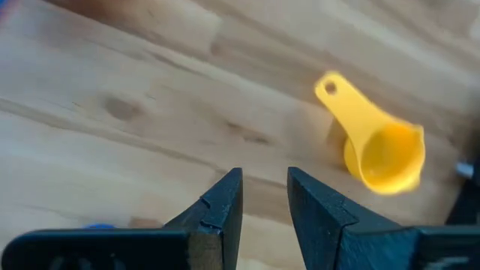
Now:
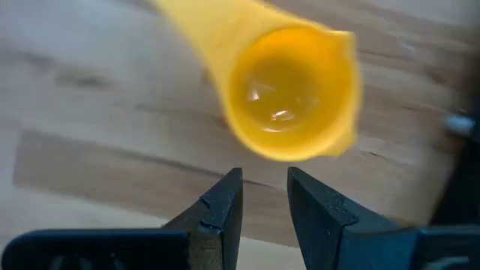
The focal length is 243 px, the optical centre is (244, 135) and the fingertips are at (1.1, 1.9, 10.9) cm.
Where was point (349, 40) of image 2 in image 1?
[422, 132]
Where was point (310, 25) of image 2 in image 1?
[403, 124]
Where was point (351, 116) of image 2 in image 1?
[419, 170]
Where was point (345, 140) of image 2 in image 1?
[414, 183]
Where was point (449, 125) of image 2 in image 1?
[458, 169]
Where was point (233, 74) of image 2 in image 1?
[364, 146]
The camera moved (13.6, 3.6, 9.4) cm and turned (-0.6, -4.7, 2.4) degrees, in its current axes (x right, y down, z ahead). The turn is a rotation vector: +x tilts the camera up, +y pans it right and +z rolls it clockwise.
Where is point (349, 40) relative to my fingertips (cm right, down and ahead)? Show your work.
In image 1: (422, 132)
Lens distortion: small
Without the rotation = (422, 132) rotated by (0.6, 4.7, -2.4) degrees = (454, 121)
Parallax in x = 454 − 349 = 105 px
Pixels from centre = 454 − 244 = 210 px
Depth = (focal length × move right − pixels from centre × move ahead) / parallax = (243 × 13.6 − 210 × 9.4) / 105 = (3304.8 − 1974) / 105 = 1330.8 / 105 = 12.7 cm
Right of the camera = (x − centre x) × depth / focal length = (349 − 244) × 12.7 / 243 = 5.5 cm
Down from the camera = (y − centre y) × depth / focal length = (40 − 135) × 12.7 / 243 = -5.0 cm
Offset = (right, down, depth) − fingertips = (5.5, -5.0, 12.7) − (1.1, 1.9, 10.9) = (4.4, -6.9, 1.8) cm
Between the fingers? no
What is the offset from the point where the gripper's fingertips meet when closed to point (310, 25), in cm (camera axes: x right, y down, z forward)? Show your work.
In image 1: (403, 124)
Lens distortion: small
Without the rotation = (403, 124) rotated by (0.6, 4.7, -2.4) degrees = (433, 113)
Parallax in x = 433 − 310 = 123 px
Pixels from centre = 433 − 244 = 189 px
Depth = (focal length × move right − pixels from centre × move ahead) / parallax = (243 × 13.6 − 189 × 9.4) / 123 = (3304.8 − 1776.6) / 123 = 1528.2 / 123 = 12.4 cm
Right of the camera = (x − centre x) × depth / focal length = (310 − 244) × 12.4 / 243 = 3.4 cm
Down from the camera = (y − centre y) × depth / focal length = (25 − 135) × 12.4 / 243 = -5.6 cm
Offset = (right, down, depth) − fingertips = (3.4, -5.6, 12.4) − (1.1, 1.9, 10.9) = (2.3, -7.5, 1.5) cm
Between the fingers? no
